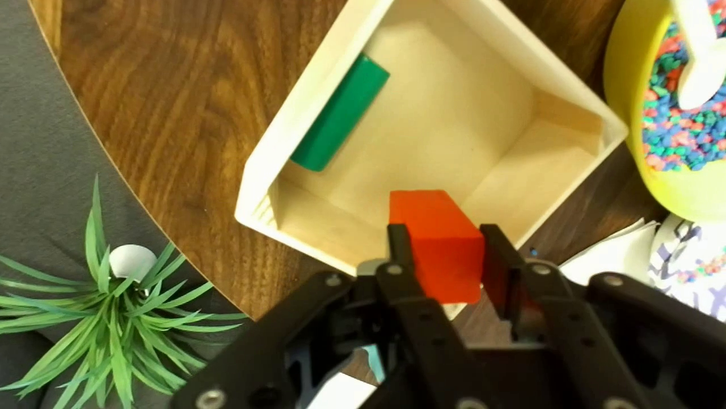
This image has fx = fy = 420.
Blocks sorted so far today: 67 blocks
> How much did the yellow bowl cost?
Can't tell from the photo
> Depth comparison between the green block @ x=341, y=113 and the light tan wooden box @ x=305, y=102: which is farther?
the green block
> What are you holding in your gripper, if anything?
I'm holding a red-orange block.
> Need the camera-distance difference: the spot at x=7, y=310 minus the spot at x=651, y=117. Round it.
50 centimetres
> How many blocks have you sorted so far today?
I have sorted 67 blocks so far today.
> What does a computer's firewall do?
A firewall filters network traffic to help block unwanted connections.
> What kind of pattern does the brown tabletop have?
Dark wood grain
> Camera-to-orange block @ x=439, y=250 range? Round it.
16 centimetres
